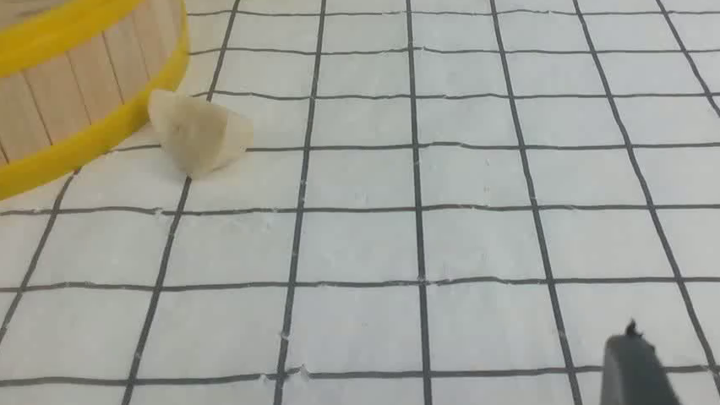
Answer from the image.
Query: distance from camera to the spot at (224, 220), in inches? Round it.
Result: About 12 inches.
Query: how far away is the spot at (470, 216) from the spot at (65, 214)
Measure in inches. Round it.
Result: About 6 inches.
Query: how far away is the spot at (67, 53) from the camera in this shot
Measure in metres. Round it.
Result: About 0.31 metres.
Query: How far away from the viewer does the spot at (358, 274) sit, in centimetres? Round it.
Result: About 28 centimetres.
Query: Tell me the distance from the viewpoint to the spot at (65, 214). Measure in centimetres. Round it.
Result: About 31 centimetres.
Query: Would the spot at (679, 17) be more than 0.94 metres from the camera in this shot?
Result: No.
